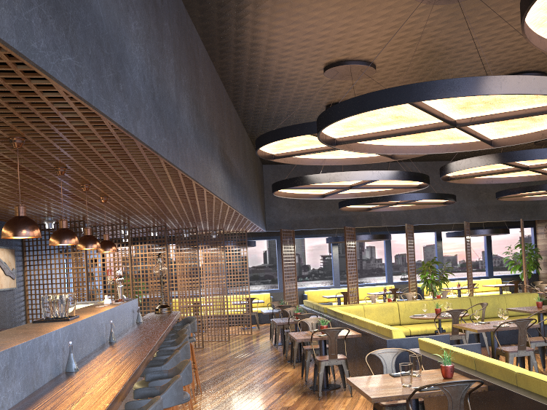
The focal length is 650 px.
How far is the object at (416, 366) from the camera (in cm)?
536.5
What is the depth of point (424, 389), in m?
4.84
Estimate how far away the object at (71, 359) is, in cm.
442.7
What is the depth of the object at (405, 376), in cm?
495.5
